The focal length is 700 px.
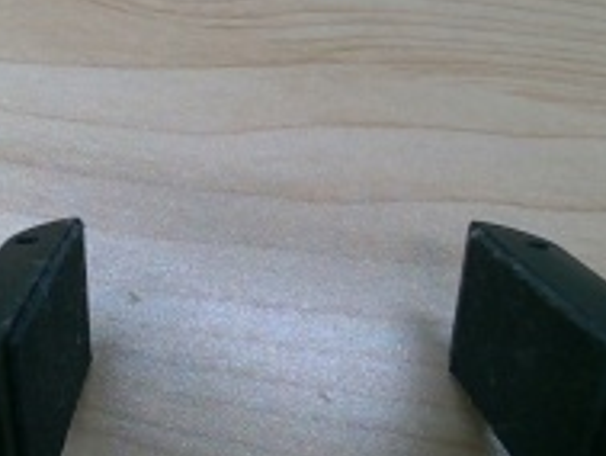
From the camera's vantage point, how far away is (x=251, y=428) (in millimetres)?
104

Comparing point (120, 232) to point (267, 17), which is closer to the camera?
point (120, 232)

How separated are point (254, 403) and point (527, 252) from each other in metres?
0.045

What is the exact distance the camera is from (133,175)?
4.85 inches

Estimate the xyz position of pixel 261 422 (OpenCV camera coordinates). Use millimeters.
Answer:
(-7, 29, 105)

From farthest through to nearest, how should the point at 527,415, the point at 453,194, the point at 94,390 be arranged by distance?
the point at 453,194, the point at 94,390, the point at 527,415

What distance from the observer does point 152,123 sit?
0.129 m

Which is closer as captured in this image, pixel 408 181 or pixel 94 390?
pixel 94 390

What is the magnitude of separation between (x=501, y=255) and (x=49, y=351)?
0.054 meters

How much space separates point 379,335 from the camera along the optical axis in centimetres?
11.4

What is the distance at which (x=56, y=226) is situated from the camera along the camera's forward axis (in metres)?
0.089

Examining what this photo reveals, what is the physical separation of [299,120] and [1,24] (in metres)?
0.065

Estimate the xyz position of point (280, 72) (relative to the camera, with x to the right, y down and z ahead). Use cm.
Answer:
(-0.5, -3.1, 13.9)

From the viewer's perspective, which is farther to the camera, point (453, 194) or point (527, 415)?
point (453, 194)

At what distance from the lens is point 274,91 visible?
0.136 metres

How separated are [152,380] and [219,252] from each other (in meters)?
0.025

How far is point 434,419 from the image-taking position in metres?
0.109

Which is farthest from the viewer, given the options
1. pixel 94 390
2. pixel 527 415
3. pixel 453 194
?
pixel 453 194

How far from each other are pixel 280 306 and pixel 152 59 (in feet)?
0.190

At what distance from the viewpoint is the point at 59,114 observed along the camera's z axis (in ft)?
0.420

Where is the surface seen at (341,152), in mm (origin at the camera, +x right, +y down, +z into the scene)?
(7, -14, 131)

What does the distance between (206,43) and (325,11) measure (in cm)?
2.6

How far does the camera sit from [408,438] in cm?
10.7
